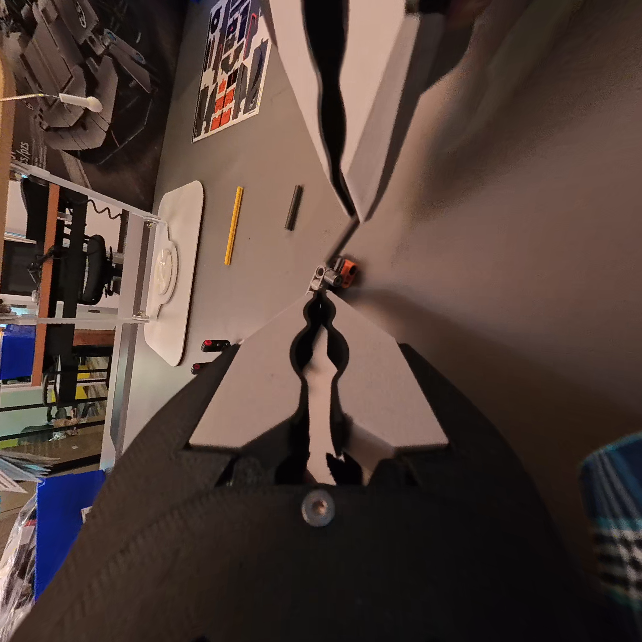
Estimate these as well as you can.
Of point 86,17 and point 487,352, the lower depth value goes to point 487,352.
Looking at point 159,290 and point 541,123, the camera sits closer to point 541,123.
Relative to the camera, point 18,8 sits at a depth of 0.300m.
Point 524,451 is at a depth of 0.097m.
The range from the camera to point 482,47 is 0.115m.
